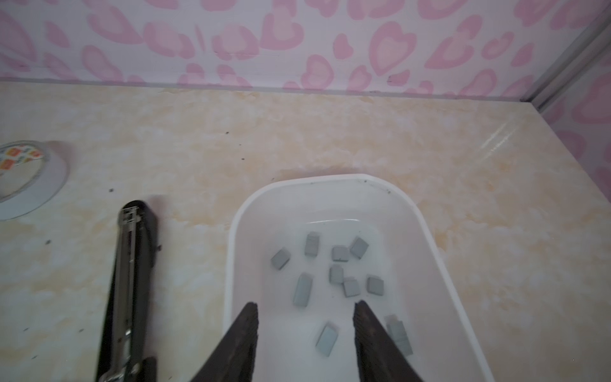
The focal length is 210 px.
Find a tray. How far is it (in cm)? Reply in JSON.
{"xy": [238, 231], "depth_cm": 17.5}
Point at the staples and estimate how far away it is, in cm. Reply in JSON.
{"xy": [336, 274], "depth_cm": 21.3}
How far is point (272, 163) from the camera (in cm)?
29.0
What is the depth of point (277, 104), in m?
0.351
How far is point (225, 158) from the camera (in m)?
0.291
